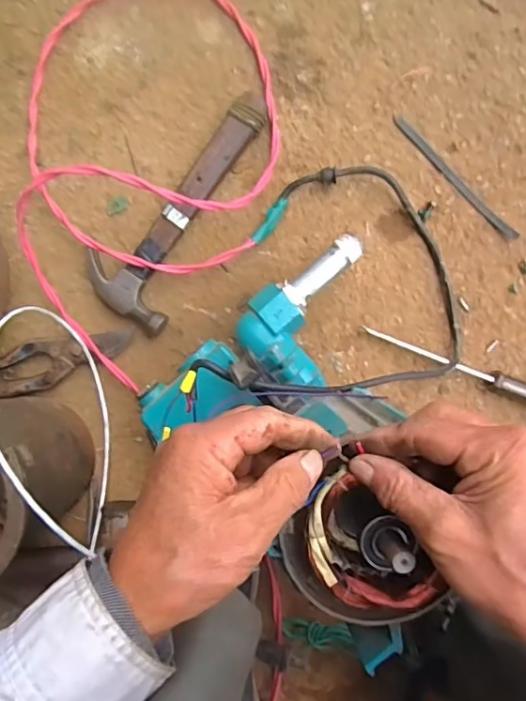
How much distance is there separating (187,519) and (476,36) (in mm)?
554

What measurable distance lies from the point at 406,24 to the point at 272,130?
0.540ft

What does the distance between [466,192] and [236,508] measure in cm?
43.0

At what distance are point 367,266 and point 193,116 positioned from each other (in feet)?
0.755

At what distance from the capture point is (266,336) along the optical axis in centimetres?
49.2

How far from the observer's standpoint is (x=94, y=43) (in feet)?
1.833

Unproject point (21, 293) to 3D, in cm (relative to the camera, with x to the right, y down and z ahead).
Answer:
(-25.1, -5.9, 55.7)

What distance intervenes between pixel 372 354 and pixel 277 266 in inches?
5.08

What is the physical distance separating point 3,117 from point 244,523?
20.11 inches

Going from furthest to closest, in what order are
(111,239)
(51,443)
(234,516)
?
(111,239) → (51,443) → (234,516)

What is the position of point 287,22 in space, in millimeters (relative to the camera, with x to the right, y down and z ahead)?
(23, -325, 563)

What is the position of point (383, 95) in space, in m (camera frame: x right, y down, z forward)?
(0.117, -0.249, 0.557)

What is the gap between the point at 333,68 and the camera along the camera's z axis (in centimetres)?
55.8

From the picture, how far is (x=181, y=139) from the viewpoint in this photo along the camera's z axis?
0.559 meters

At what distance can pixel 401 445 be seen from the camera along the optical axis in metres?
0.293

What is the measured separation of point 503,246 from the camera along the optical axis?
55.5 centimetres

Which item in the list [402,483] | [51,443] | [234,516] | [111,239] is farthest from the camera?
[111,239]

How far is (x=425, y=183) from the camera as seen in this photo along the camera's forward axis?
0.559 metres

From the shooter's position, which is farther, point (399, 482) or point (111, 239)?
point (111, 239)

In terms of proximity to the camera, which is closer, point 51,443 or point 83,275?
point 51,443

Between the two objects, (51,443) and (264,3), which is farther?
(264,3)

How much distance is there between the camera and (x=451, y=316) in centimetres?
55.0

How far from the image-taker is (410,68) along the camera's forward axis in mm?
558
